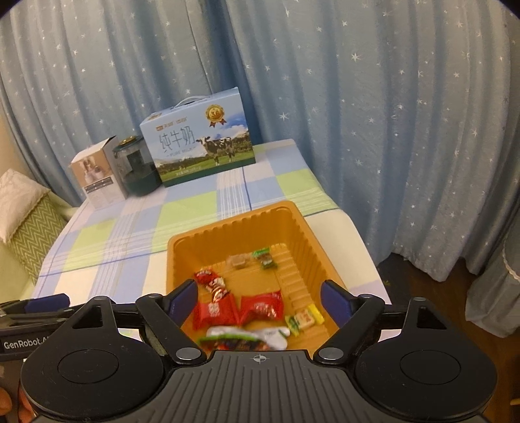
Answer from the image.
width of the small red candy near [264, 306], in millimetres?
The physical width of the small red candy near [264, 306] comes out to 34 millimetres.

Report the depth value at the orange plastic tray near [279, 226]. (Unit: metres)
The distance between the lens and the orange plastic tray near [279, 226] is 0.406 metres.

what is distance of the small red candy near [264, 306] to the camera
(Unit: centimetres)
The distance from the camera to the small red candy near [264, 306] is 30.0 centimetres.

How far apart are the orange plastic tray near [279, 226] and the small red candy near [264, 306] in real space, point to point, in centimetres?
In the real scene, the orange plastic tray near [279, 226] and the small red candy near [264, 306] are separated by 14.8 centimetres, point to point.

